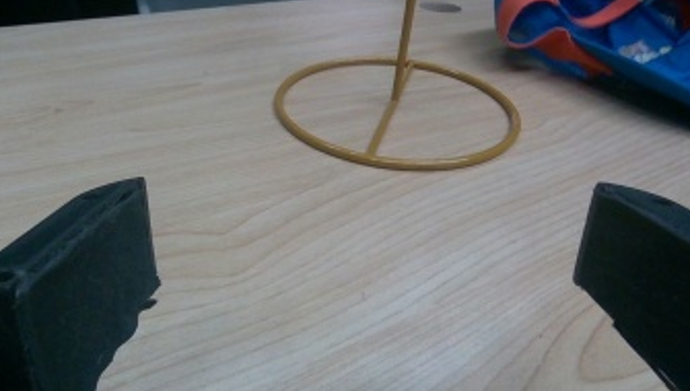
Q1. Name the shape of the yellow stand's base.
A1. a round ring

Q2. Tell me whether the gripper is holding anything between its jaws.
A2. No, there is nothing held between the jaws.

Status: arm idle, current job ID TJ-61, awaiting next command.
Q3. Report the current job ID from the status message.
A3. TJ-61

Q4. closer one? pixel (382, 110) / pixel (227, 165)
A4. Pixel (227, 165)

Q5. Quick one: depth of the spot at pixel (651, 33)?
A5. 36.3 cm

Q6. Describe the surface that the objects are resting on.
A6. a light wood-grain tabletop

